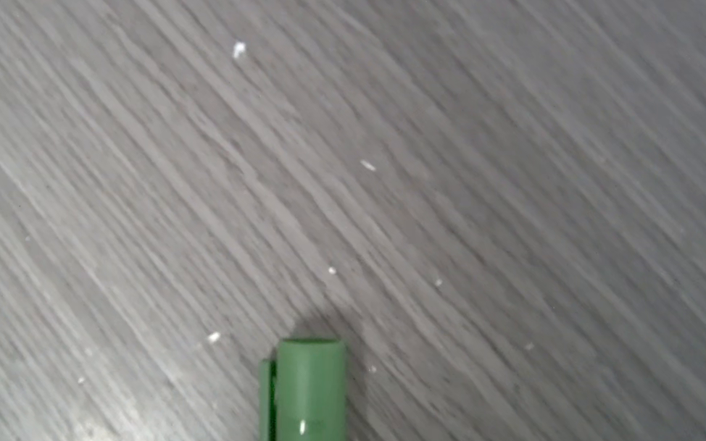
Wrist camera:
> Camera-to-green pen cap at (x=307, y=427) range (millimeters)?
81 mm
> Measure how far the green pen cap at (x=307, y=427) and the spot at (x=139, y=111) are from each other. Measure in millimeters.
71 mm
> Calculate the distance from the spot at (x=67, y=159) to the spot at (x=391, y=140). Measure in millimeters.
71 mm
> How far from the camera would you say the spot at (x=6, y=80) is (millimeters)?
103 mm
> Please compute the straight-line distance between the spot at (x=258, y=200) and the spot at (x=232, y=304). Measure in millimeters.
21 mm
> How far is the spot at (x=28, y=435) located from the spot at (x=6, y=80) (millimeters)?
72 mm
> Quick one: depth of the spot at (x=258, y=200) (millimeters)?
103 mm
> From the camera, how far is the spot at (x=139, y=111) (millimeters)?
104 mm
